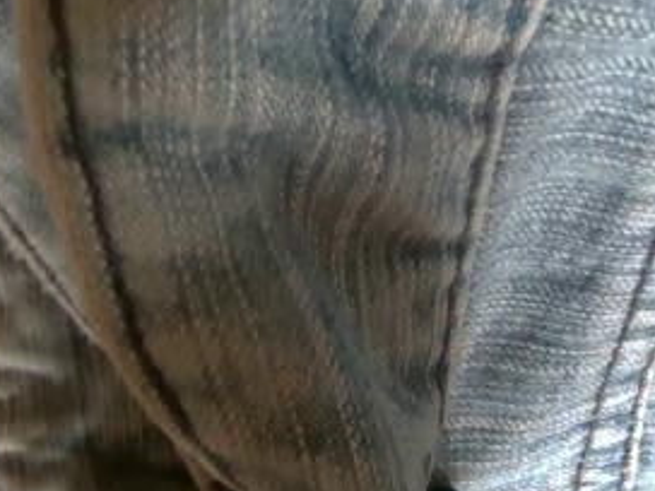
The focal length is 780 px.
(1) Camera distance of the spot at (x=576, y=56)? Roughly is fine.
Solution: 13 cm.
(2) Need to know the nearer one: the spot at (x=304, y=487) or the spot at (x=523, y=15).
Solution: The spot at (x=304, y=487).
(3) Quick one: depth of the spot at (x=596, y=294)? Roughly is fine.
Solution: 17 cm.
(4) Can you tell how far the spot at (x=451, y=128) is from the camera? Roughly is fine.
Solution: 14 cm.
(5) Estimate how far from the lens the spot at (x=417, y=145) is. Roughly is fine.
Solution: 14 cm.
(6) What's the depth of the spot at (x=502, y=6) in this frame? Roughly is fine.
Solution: 12 cm.
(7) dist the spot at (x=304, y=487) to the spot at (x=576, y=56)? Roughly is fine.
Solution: 9 cm.
